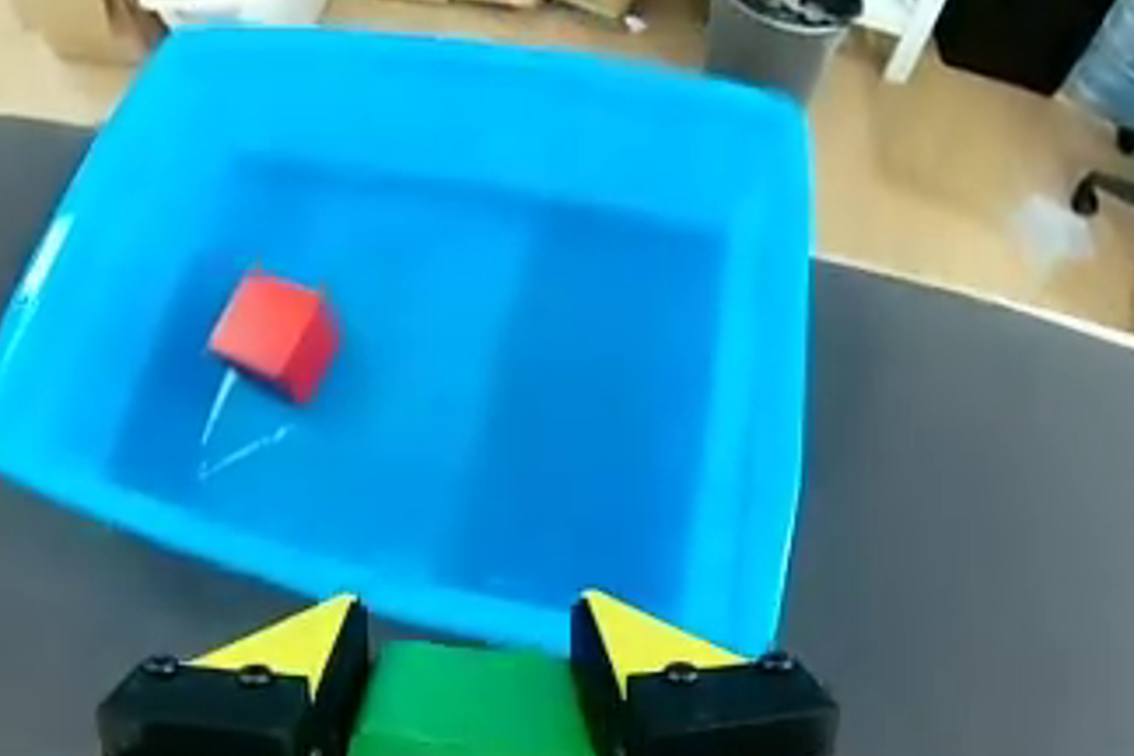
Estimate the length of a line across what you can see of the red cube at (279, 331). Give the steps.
True size ≈ 3.6 cm
Edge pixels: (253, 384), (303, 284)
Size in the image = √((303 − 253)² + (384 − 284)²) = 112 px
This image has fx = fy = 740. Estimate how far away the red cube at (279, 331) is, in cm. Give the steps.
Depth = focal length × true size ÷ size in the image = 740 × 3.6 ÷ 112 = 23.8 cm
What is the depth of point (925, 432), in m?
0.23
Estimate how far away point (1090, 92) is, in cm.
120.0
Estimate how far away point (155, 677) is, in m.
0.08
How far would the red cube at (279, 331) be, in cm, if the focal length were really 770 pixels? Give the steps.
Depth = focal length × true size ÷ size in the image = 770 × 3.6 ÷ 112 = 24.8 cm
